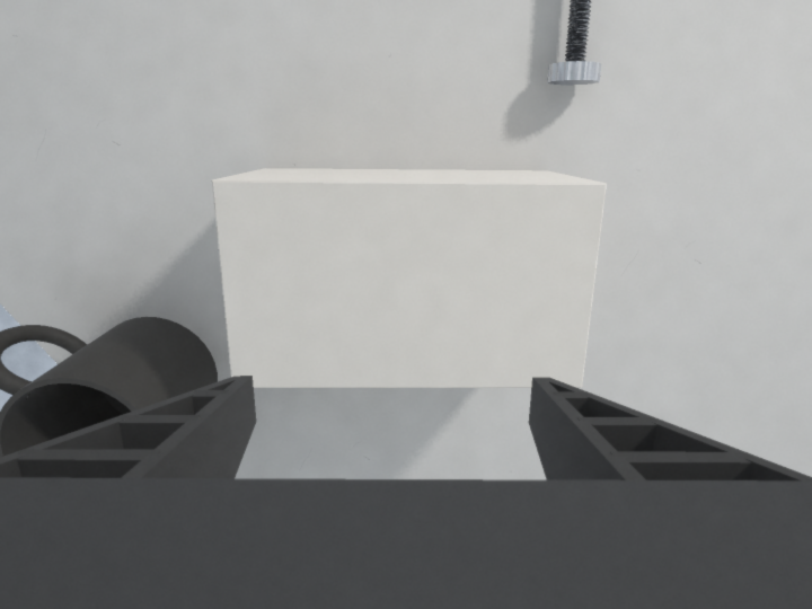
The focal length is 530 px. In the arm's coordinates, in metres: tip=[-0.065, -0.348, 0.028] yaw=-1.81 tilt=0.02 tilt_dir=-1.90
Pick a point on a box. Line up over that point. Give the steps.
Box: pixel (407, 276)
Spot straight below the gripper: (394, 279)
Error right in the image ≈ 0.006 m
Error up in the image ≈ 0.001 m
Image right, in the arm's axes = (cos(yaw), sin(yaw)) = (cos(-1.81), sin(-1.81)) = (-0.237, -0.972)
Image up, in the arm's axes = (-sin(yaw), cos(yaw)) = (0.972, -0.237)
Move = error right × image right + error up × image up = 0.006 × (-0.237, -0.972) + 0.001 × (0.972, -0.237) = (0.000, -0.006) m
Goal = tip + move = (-0.065, -0.348) + (0.000, -0.006) = (-0.065, -0.354) m
Length of the move = √(0.000² + (-0.006)²) = 0.006 m
Lined up to begin with (within 0.02 m)? 0.006 < 0.02, so yes
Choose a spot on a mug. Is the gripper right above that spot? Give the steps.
Mug: pixel (107, 364)
Spot straight below the gripper: (394, 279)
Error right in the image ≈ -0.154 m
Error up in the image ≈ -0.054 m
Image right, in the arm's axes = (cos(yaw), sin(yaw)) = (cos(-1.81), sin(-1.81)) = (-0.237, -0.972)
Image up, in the arm's axes = (-sin(yaw), cos(yaw)) = (0.972, -0.237)
Move = error right × image right + error up × image up = -0.154 × (-0.237, -0.972) + (-0.054) × (0.972, -0.237) = (-0.016, 0.162) m
Goal = tip + move = (-0.065, -0.348) + (-0.016, 0.162) = (-0.081, -0.186) m
Length of the move = √((-0.016)² + 0.162²) = 0.163 m
Lined up (within 0.02 m)? 0.163 ≥ 0.02, so no
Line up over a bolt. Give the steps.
Bolt: pixel (575, 51)
Spot straight below the gripper: (394, 279)
Error right in the image ≈ 0.101 m
Error up in the image ≈ 0.109 m
Image right, in the arm's axes = (cos(yaw), sin(yaw)) = (cos(-1.81), sin(-1.81)) = (-0.237, -0.972)
Image up, in the arm's axes = (-sin(yaw), cos(yaw)) = (0.972, -0.237)
Move = error right × image right + error up × image up = 0.101 × (-0.237, -0.972) + 0.109 × (0.972, -0.237) = (0.082, -0.124) m
Goal = tip + move = (-0.065, -0.348) + (0.082, -0.124) = (0.017, -0.472) m
Length of the move = √(0.082² + (-0.124)²) = 0.149 m
Lined up to begin with (within 0.02 m)? 0.149 ≥ 0.02, so no
